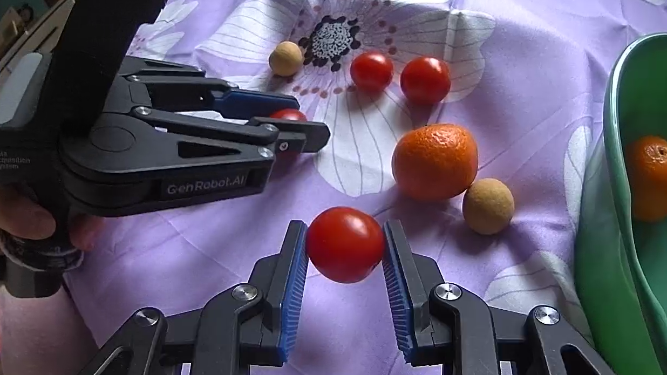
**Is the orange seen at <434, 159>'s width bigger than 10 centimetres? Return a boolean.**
false

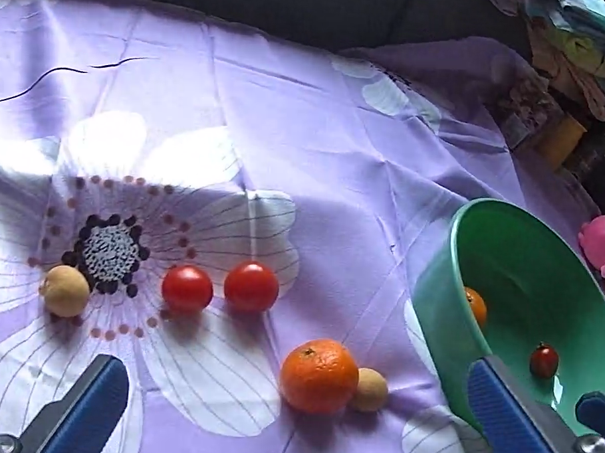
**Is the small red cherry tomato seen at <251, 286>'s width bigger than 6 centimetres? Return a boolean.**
false

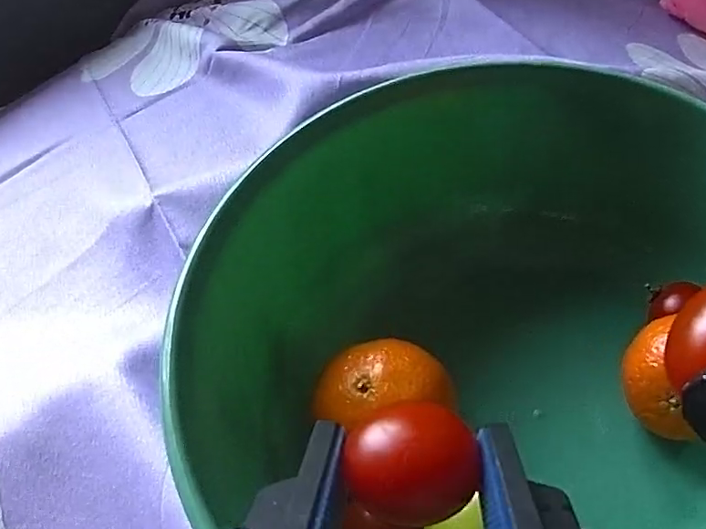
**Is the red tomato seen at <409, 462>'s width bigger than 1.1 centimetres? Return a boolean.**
true

